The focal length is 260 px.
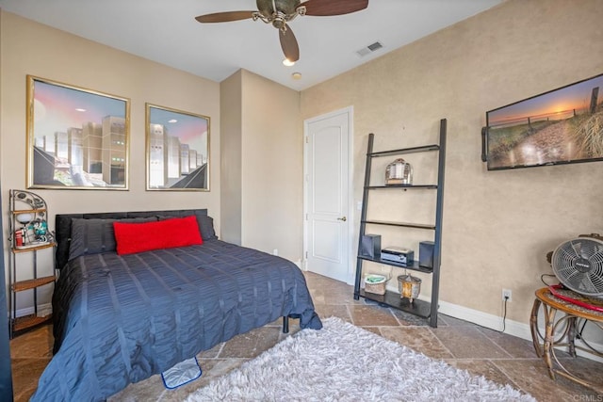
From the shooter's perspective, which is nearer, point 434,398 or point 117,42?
point 434,398

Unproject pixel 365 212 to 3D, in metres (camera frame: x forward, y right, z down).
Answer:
(3.11, 0.76, 0.14)

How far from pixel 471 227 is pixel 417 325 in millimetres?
1067

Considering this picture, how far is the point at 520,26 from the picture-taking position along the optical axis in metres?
2.22

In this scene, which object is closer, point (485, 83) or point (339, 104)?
point (485, 83)

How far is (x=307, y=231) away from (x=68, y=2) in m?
3.61

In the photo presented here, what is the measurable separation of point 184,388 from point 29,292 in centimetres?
211

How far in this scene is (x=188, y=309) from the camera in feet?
5.26

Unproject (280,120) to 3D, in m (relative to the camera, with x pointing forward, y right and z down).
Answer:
(3.93, -0.32, -1.21)

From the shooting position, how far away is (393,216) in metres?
3.08

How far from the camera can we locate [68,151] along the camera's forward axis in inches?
106

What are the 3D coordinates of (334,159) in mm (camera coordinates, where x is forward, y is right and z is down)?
(3715, 465, -594)

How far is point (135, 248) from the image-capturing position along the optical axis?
257 cm

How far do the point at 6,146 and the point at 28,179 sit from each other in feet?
1.07

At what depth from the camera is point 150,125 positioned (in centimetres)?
326

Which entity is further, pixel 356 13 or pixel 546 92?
pixel 356 13

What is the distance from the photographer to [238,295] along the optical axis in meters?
1.83

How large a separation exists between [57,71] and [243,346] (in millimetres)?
3265

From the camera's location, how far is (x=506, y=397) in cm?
154

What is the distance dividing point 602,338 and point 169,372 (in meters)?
3.13

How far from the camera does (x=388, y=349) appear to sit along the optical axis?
200 centimetres

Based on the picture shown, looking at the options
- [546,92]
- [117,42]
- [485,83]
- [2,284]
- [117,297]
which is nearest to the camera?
[2,284]

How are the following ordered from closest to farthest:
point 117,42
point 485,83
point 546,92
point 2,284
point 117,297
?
point 2,284 → point 117,297 → point 546,92 → point 485,83 → point 117,42
